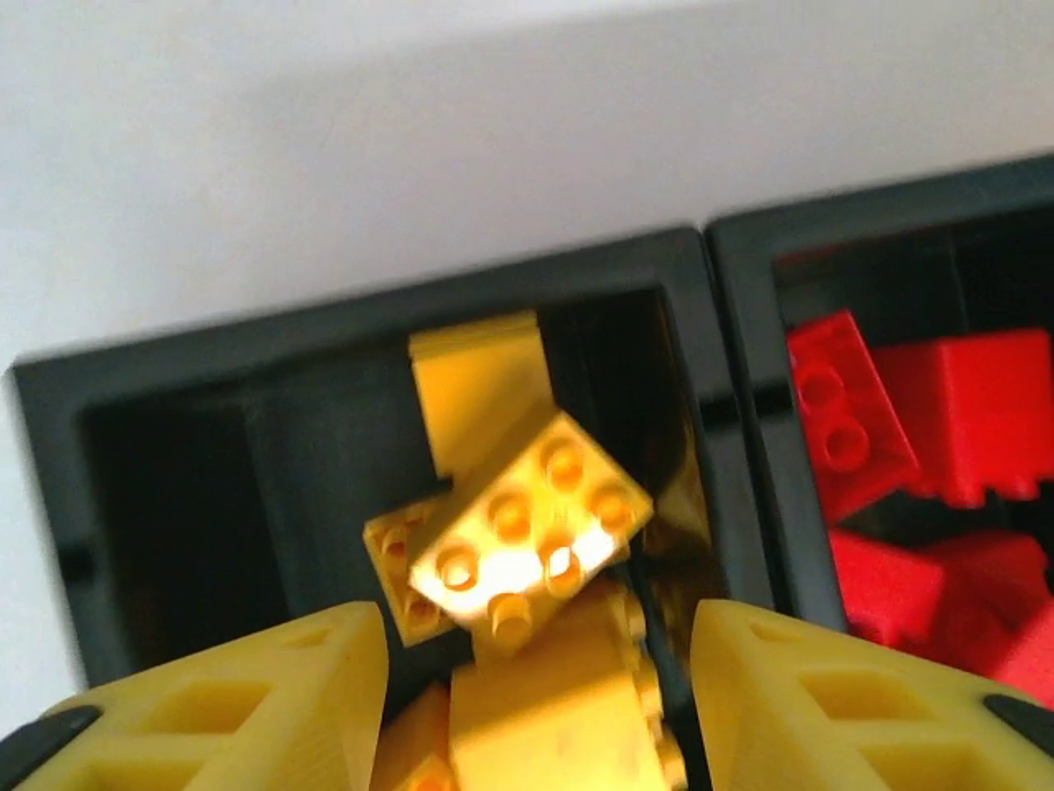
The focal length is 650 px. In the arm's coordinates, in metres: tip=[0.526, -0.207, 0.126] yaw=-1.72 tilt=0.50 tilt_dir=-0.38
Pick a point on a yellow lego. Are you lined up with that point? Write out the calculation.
Yellow lego: at (544, 514)
Spot straight below the gripper: (511, 565)
Gap right in the picture ≈ 0.008 m
Gap up in the picture ≈ 0.010 m
Picture right, in the arm's axes = (cos(yaw), sin(yaw)) = (cos(-1.72), sin(-1.72)) = (-0.149, -0.989)
Picture up, in the arm's axes = (-sin(yaw), cos(yaw)) = (0.989, -0.149)
Move = gap right · picture right + gap up · picture up = 0.008 · (-0.149, -0.989) + 0.010 · (0.989, -0.149) = (0.009, -0.009) m
Goal = tip + move = (0.526, -0.207) + (0.009, -0.009) = (0.535, -0.216) m
Distance to move = √(0.009² + (-0.009)²) = 0.013 m
Lined up (within 0.02 m)? 0.013 < 0.02, so yes
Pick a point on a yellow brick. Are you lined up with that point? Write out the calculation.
Yellow brick: at (419, 618)
Spot straight below the gripper: (511, 565)
Gap right in the picture ≈ -0.021 m
Gap up in the picture ≈ -0.017 m
Picture right, in the arm's axes = (cos(yaw), sin(yaw)) = (cos(-1.72), sin(-1.72)) = (-0.149, -0.989)
Picture up, in the arm's axes = (-sin(yaw), cos(yaw)) = (0.989, -0.149)
Move = gap right · picture right + gap up · picture up = -0.021 · (-0.149, -0.989) + (-0.017) · (0.989, -0.149) = (-0.014, 0.023) m
Goal = tip + move = (0.526, -0.207) + (-0.014, 0.023) = (0.512, -0.184) m
Distance to move = √((-0.014)² + 0.023²) = 0.027 m
Lined up (within 0.02 m)? 0.027 ≥ 0.02, so no
